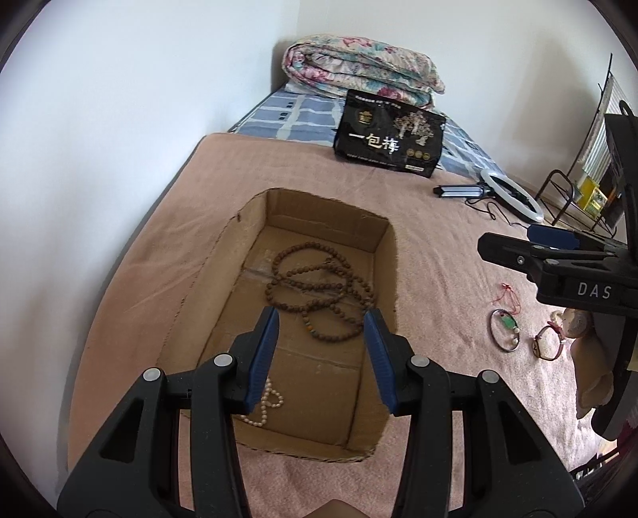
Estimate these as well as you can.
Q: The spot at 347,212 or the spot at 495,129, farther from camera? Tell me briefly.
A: The spot at 495,129 is deeper.
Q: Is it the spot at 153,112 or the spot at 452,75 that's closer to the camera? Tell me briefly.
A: The spot at 153,112, by the look of it.
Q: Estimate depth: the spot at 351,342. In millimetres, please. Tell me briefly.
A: The depth is 240 millimetres.
